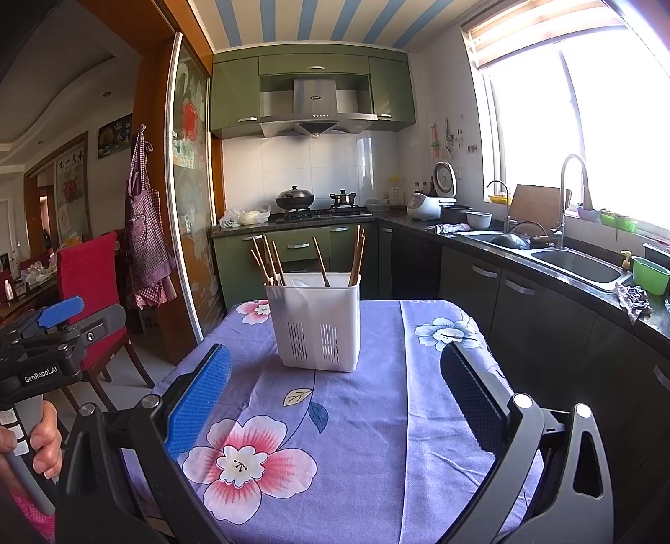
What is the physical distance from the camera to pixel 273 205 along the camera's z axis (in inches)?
91.47

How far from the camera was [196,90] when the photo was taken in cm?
134.1

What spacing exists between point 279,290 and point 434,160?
206.2cm

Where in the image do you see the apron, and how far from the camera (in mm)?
(144,234), 1099 mm

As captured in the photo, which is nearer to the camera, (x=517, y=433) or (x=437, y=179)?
(x=517, y=433)

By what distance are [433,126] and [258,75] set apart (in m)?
1.542

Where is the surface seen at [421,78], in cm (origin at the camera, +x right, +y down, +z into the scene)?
(80.5, -178.7, 170.5)

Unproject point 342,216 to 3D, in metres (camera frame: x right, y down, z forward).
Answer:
(0.077, -0.462, 1.964)

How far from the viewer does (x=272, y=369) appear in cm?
43.2

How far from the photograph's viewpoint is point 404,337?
0.506m

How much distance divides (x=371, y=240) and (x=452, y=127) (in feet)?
3.748

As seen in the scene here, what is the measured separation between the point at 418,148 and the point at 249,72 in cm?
165.1

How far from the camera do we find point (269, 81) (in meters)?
1.735

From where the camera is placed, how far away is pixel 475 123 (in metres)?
1.348

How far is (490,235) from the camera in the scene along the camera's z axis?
1146mm

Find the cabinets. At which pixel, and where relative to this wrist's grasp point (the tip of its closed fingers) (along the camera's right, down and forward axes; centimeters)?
[234,91], offset (-81.3, -156.5, 148.6)

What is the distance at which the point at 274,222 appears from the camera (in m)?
1.966

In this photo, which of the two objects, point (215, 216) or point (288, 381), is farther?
point (215, 216)

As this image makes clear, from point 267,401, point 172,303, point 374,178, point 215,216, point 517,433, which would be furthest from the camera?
point 374,178

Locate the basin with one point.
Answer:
(650, 275)

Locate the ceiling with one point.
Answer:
[310,19]
